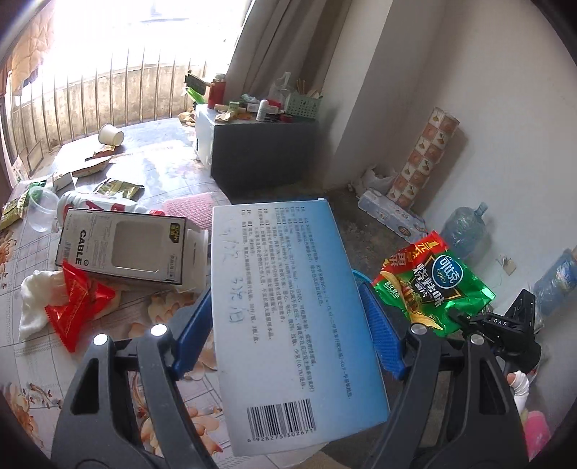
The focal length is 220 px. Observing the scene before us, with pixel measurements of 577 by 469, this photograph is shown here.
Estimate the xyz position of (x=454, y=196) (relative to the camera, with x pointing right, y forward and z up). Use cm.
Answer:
(111.5, 119.0, 22.5)

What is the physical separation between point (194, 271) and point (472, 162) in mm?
1582

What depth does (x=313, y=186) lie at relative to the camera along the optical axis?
1414 millimetres

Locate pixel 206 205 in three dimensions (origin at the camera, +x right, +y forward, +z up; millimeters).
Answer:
(-124, 312, 35)

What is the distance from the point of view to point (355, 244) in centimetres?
111.8

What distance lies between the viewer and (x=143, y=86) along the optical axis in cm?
133.1

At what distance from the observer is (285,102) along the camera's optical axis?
1026 mm

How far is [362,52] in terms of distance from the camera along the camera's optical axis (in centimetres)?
83.9

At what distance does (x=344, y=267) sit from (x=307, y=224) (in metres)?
0.031

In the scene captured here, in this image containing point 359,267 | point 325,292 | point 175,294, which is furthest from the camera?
point 359,267

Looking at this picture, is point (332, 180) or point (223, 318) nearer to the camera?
point (223, 318)

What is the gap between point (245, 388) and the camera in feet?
0.220

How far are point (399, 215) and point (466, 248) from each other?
1.620ft

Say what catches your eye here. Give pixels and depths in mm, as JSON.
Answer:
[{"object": "flat pale-blue cardboard box", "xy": [289, 318], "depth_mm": 88}]

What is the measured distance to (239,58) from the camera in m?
0.876

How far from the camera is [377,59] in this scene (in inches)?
32.71

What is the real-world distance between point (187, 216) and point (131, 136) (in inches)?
22.71

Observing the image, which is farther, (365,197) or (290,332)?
(365,197)
